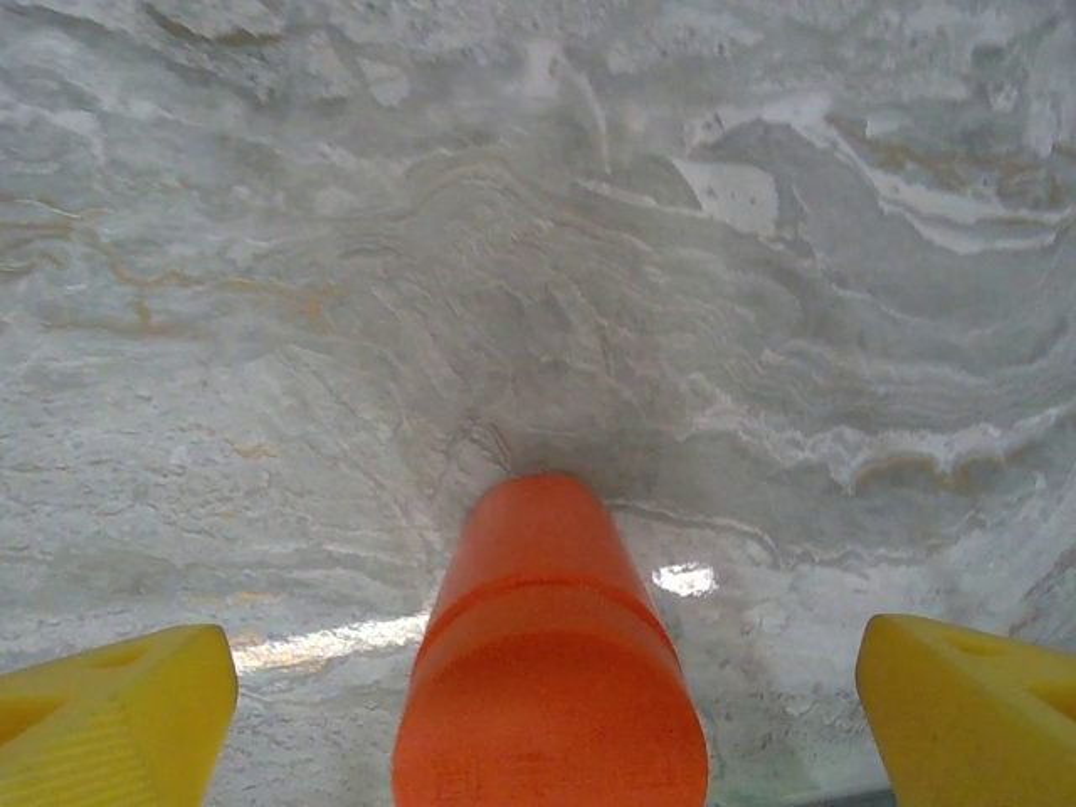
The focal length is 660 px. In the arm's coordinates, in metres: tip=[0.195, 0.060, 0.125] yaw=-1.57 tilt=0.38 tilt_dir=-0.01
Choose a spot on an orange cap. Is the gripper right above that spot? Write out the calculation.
Orange cap: at (547, 698)
Where the gripper would land: (546, 615)
Gap right in the image ≈ 0.000 m
Gap up in the image ≈ -0.011 m
Image right, in the arm's axes = (cos(yaw), sin(yaw)) = (cos(-1.57), sin(-1.57)) = (0.001, -1.000)
Image up, in the arm's axes = (-sin(yaw), cos(yaw)) = (1.000, 0.001)
Move = gap right · image right + gap up · image up = 0.000 · (0.001, -1.000) + (-0.011) · (1.000, 0.001) = (-0.011, 0.000) m
New position = tip + move = (0.195, 0.060) + (-0.011, 0.000) = (0.184, 0.060) m
Length of the move = √((-0.011)² + 0.000²) = 0.011 m
Lined up (within 0.02 m)? 0.011 < 0.02, so yes
